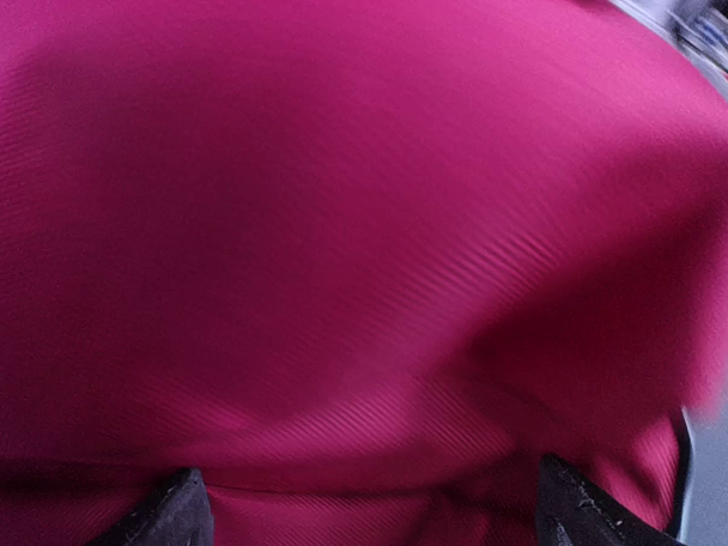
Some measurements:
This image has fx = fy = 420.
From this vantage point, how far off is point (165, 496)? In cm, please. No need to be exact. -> 7 cm
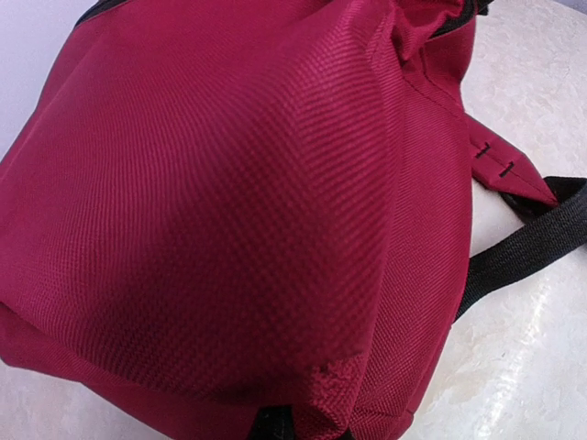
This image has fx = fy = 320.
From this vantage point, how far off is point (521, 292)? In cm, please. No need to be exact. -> 16 cm
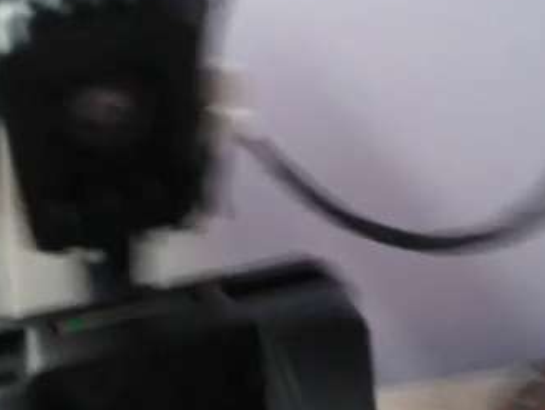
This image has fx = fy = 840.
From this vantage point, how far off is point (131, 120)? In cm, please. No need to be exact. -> 14 cm
